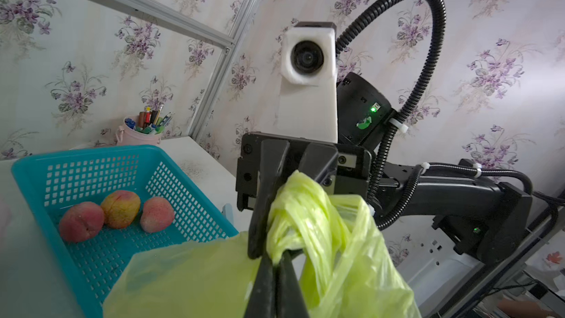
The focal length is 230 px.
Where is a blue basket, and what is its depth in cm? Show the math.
Location: (63, 179)
Opposite edges: (54, 251), (174, 162)
Size in the image = √((174 − 54)² + (251 − 162)²) = 149 px
Actual size ≈ 27.4 cm
Distance from the camera = focal length × actual size ÷ size in the image = 230 × 27.4 ÷ 149 = 42.3 cm
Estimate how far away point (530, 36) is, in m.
0.572
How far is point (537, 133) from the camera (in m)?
0.579
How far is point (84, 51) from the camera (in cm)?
52.3
